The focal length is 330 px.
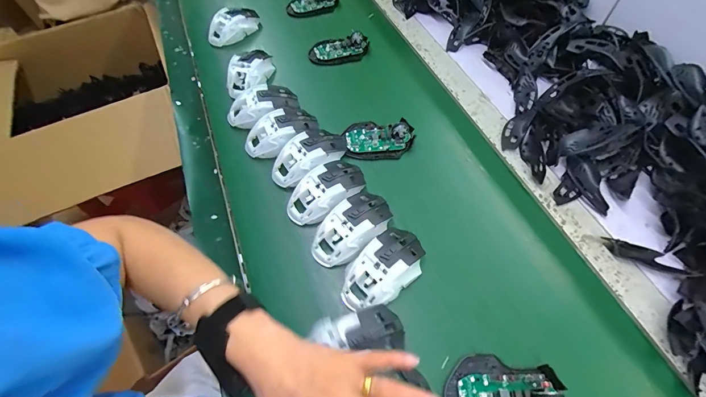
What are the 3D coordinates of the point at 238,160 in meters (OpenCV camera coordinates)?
(-0.180, -0.060, 0.517)

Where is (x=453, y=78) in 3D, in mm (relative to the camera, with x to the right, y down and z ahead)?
(183, -219, 597)

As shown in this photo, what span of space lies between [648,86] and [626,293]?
31.5cm

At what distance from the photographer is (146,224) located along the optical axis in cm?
34.2

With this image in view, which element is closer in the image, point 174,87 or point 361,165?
point 361,165

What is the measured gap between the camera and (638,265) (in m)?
0.407

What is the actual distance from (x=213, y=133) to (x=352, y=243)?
309 millimetres

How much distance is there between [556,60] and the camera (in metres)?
0.577

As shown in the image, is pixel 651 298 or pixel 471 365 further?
pixel 651 298

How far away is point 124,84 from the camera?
37.67 inches

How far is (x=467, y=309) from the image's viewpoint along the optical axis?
411 mm

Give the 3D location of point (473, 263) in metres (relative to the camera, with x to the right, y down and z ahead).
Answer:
(0.157, 0.085, 0.428)

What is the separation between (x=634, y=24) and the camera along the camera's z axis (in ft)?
1.859

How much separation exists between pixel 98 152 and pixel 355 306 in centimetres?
78.5

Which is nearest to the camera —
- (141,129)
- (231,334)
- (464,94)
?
(231,334)

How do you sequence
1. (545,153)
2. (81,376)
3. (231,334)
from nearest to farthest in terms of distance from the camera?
(81,376) → (231,334) → (545,153)

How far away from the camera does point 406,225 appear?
454mm

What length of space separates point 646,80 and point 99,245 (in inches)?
28.28

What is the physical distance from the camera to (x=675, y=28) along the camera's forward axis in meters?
0.550

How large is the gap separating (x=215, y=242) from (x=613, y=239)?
1.702 feet

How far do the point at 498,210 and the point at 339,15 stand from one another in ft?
1.794

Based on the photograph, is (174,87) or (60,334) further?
(174,87)

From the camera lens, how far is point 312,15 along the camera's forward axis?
72.6 centimetres
